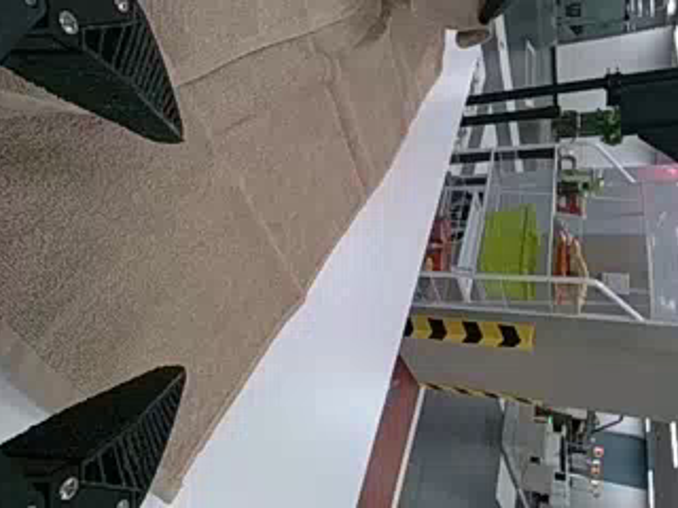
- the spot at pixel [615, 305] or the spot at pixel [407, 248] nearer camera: The spot at pixel [407, 248].
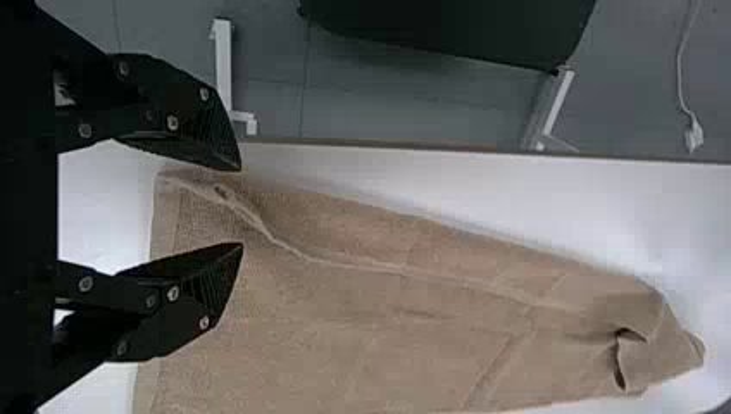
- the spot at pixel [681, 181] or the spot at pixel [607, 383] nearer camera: The spot at pixel [681, 181].
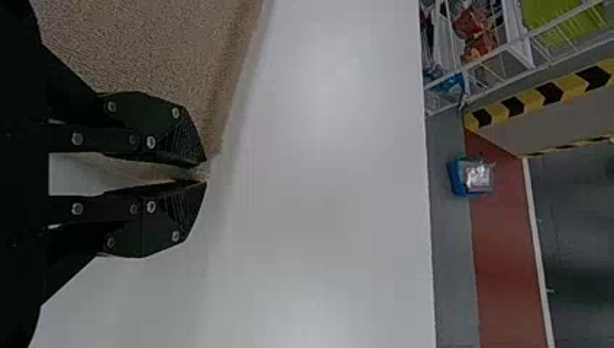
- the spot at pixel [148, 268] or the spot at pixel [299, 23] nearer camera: The spot at pixel [148, 268].
